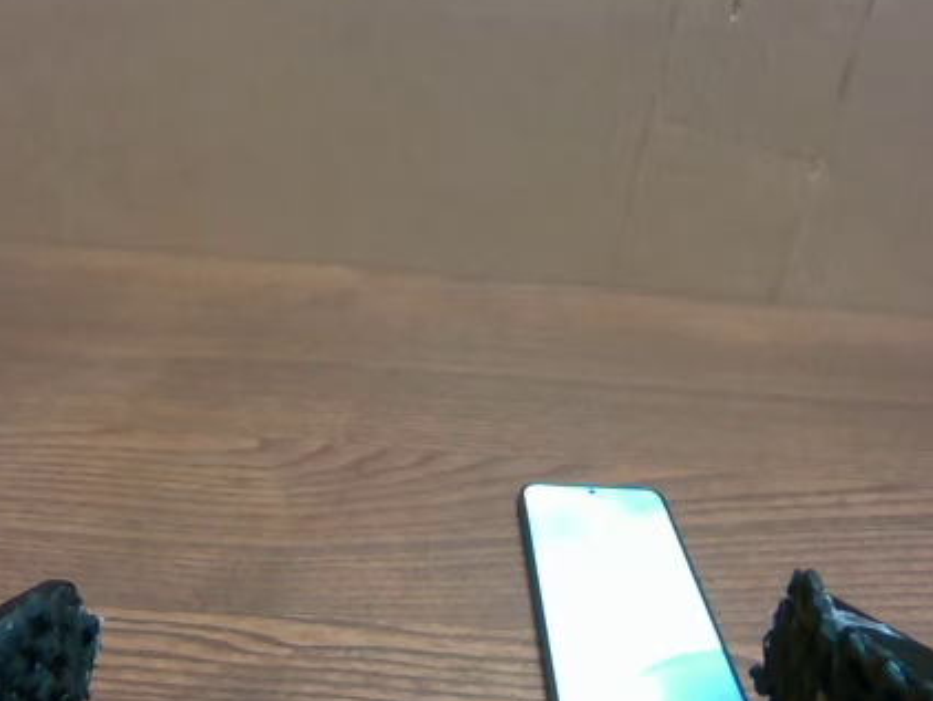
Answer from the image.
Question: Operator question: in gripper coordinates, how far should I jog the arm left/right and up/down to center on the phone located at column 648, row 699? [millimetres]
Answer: It's 79 mm to the right and 159 mm down in the gripper's frame.

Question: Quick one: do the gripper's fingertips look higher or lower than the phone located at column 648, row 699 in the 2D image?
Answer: In the 2D image, the gripper's fingertips appear higher than the phone located at column 648, row 699.

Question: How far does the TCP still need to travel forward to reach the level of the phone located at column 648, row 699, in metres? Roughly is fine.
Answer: 0.12 m forward.

